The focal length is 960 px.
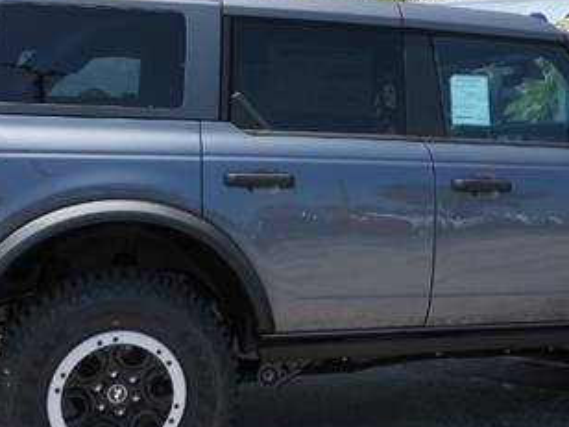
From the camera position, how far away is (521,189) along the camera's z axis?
13.4 feet

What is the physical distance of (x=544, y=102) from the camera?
4.38 meters

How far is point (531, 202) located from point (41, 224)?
6.58 ft

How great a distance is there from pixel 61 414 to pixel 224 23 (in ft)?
5.35

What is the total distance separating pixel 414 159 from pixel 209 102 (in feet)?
2.86

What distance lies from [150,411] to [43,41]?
4.82ft

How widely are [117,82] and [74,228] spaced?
62cm

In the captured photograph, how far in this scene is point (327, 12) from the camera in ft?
13.3

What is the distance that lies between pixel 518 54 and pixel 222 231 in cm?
164

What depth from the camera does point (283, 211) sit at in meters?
3.78

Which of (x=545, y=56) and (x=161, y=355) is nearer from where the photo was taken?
(x=161, y=355)

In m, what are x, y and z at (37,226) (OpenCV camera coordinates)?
(-0.89, 0.04, 3.55)

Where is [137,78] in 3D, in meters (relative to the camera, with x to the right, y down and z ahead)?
(-0.58, -0.53, 3.83)

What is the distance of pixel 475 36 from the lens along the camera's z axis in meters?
4.22

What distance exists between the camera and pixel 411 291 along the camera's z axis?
397 centimetres

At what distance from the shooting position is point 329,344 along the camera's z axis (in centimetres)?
395

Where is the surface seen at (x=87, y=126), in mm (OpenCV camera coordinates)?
(-744, -331, 3699)

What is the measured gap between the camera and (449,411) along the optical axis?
4994 millimetres

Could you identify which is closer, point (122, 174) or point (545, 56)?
point (122, 174)

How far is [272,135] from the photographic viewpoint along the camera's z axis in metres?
3.85
